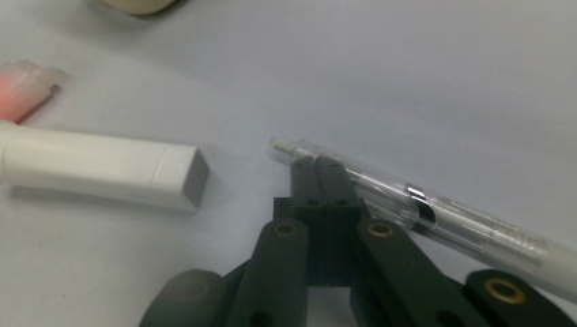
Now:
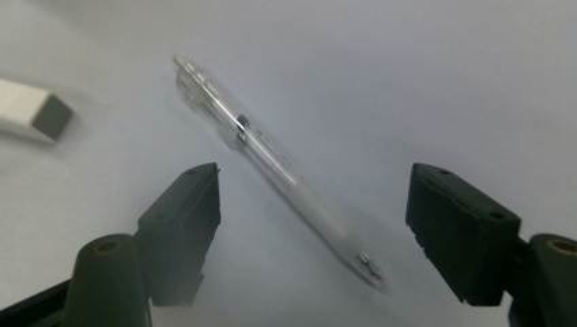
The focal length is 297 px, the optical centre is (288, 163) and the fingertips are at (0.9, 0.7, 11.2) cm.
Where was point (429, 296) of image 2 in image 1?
out of view
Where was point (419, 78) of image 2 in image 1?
out of view
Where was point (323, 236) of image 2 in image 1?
out of view
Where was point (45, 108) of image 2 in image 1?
[192, 167]
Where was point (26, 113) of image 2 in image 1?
[176, 177]
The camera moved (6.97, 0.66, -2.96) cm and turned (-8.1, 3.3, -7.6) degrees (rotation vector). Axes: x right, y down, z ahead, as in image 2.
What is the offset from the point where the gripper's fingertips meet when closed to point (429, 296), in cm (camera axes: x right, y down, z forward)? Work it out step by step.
Match in image 1: out of view, so can't triangulate
Estimated depth ≈ 12.6 cm
Right of the camera = (x - centre x) · depth / focal length = (429 - 288) · 12.6 / 297 = 6.0 cm
Down from the camera = (y - centre y) · depth / focal length = (296 - 163) · 12.6 / 297 = 5.6 cm
Offset = (right, down, depth) - fingertips = (6.0, 5.6, 12.6) - (0.9, 0.7, 11.2) = (5.1, 4.9, 1.4) cm
If I closed now, would that point be between the fingertips? no
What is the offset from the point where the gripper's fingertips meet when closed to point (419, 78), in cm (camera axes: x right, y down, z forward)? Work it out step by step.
Match in image 1: out of view, so can't triangulate
Estimated depth ≈ 16.4 cm
Right of the camera = (x - centre x) · depth / focal length = (419 - 288) · 16.4 / 297 = 7.2 cm
Down from the camera = (y - centre y) · depth / focal length = (78 - 163) · 16.4 / 297 = -4.7 cm
Offset = (right, down, depth) - fingertips = (7.2, -4.7, 16.4) - (0.9, 0.7, 11.2) = (6.3, -5.4, 5.2) cm
If I closed now, would that point be between the fingertips? no
